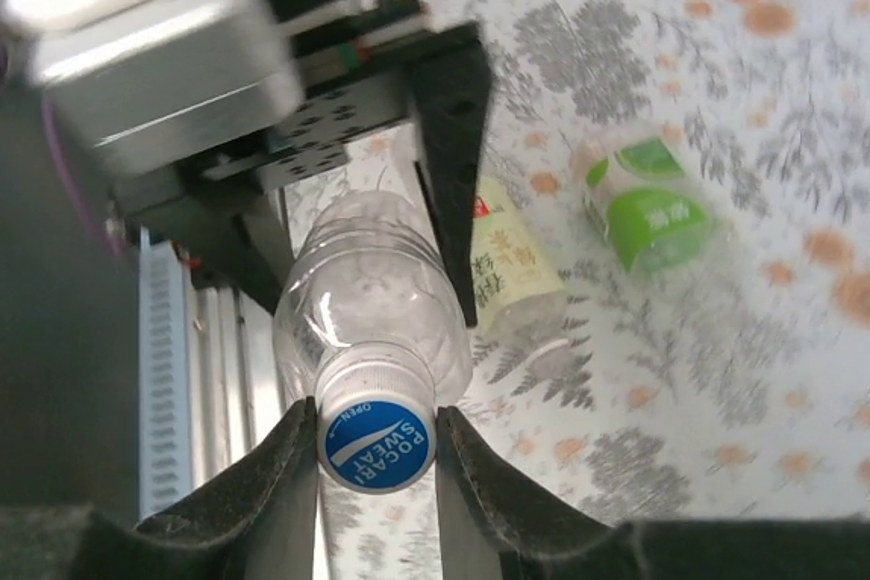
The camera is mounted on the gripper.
From the jaws, the green labelled bottle at <654, 206> is off to the right as seen in the photo.
As viewed by the camera, the gripper fingers sit, relative to the pale yellow-green labelled bottle at <510, 268>, on the left.
